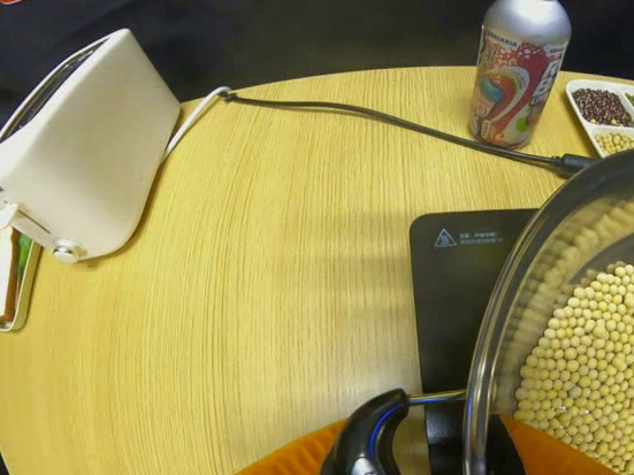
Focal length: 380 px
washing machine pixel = Not in the image.
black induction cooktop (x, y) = (449,275)
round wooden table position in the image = (253,309)
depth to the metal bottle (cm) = 20
